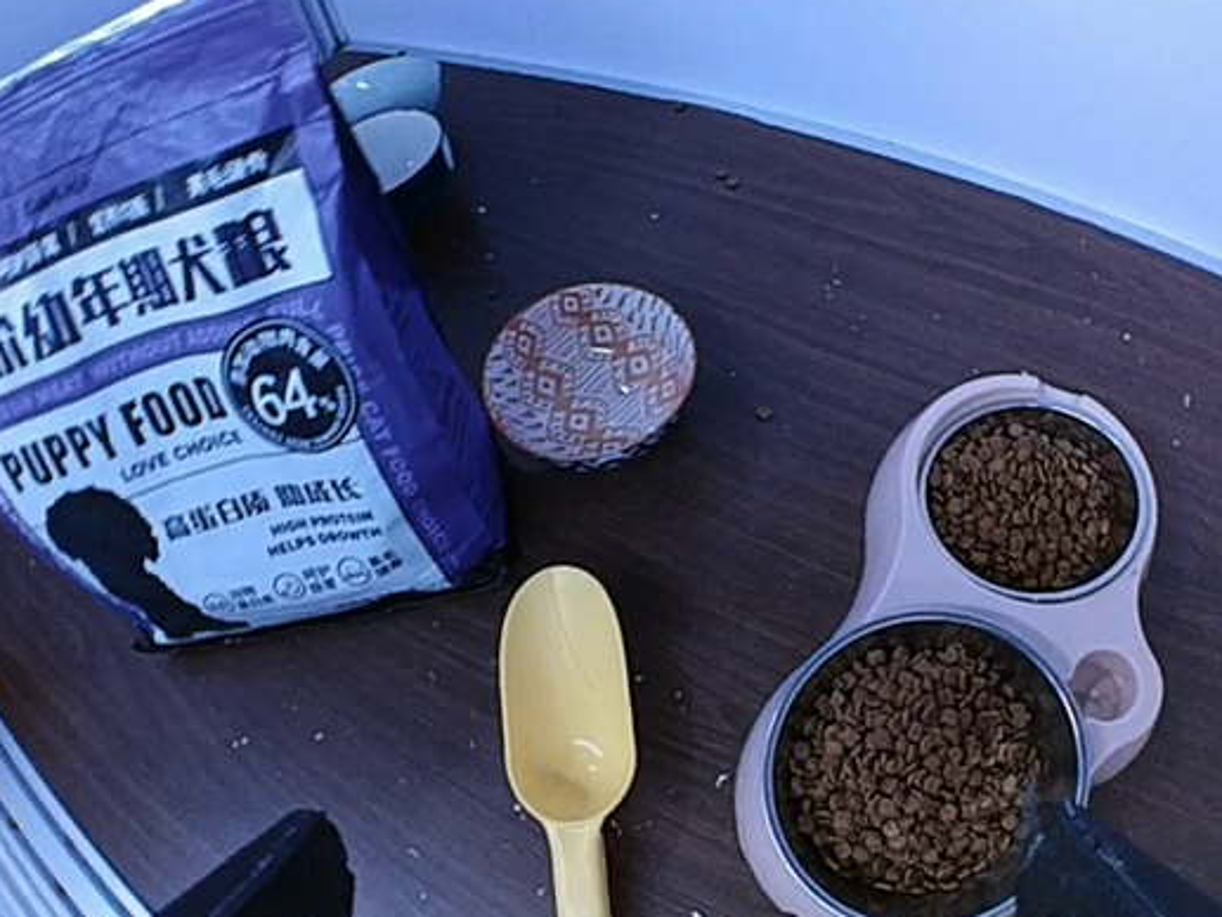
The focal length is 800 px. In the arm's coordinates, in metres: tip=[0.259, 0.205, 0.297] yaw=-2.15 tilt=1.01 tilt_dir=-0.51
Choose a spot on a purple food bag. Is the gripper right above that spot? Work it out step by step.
Purple food bag: pixel (195, 376)
Going straight down, the gripper lands at: (754, 898)
Error right in the picture ~ -0.208 m
Error up in the picture ~ 0.178 m
Picture right, in the arm's axes = (cos(yaw), sin(yaw)) = (cos(-2.15), sin(-2.15)) = (-0.547, -0.837)
Picture up, in the arm's axes = (-sin(yaw), cos(yaw)) = (0.837, -0.547)
Move = error right * picture right + error up * picture up = -0.208 * (-0.547, -0.837) + 0.178 * (0.837, -0.547) = (0.263, 0.077) m
Target = tip + move = (0.259, 0.205) + (0.263, 0.077) = (0.522, 0.282) m
Distance to move = sqrt(0.263**2 + 0.077**2) = 0.274 m
Lined up (within 0.02 m)? 0.274 >= 0.02, so no
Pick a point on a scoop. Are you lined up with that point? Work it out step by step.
Scoop: pixel (568, 714)
Going straight down, the gripper lands at: (754, 898)
Error right in the picture ~ -0.079 m
Error up in the picture ~ 0.084 m
Picture right, in the arm's axes = (cos(yaw), sin(yaw)) = (cos(-2.15), sin(-2.15)) = (-0.547, -0.837)
Picture up, in the arm's axes = (-sin(yaw), cos(yaw)) = (0.837, -0.547)
Move = error right * picture right + error up * picture up = -0.079 * (-0.547, -0.837) + 0.084 * (0.837, -0.547) = (0.114, 0.020) m
Target = tip + move = (0.259, 0.205) + (0.114, 0.020) = (0.373, 0.225) m
Distance to move = sqrt(0.114**2 + 0.020**2) = 0.116 m
Lined up (within 0.02 m)? 0.116 >= 0.02, so no
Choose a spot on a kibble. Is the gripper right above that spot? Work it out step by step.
Kibble: pixel (1029, 488)
Going straight down, the gripper lands at: (754, 898)
Error right in the picture ~ 0.149 m
Error up in the picture ~ 0.179 m
Picture right, in the arm's axes = (cos(yaw), sin(yaw)) = (cos(-2.15), sin(-2.15)) = (-0.547, -0.837)
Picture up, in the arm's axes = (-sin(yaw), cos(yaw)) = (0.837, -0.547)
Move = error right * picture right + error up * picture up = 0.149 * (-0.547, -0.837) + 0.179 * (0.837, -0.547) = (0.068, -0.223) m
Target = tip + move = (0.259, 0.205) + (0.068, -0.223) = (0.327, -0.018) m
Distance to move = sqrt(0.068**2 + (-0.223)**2) = 0.233 m
Lined up (within 0.02 m)? 0.233 >= 0.02, so no
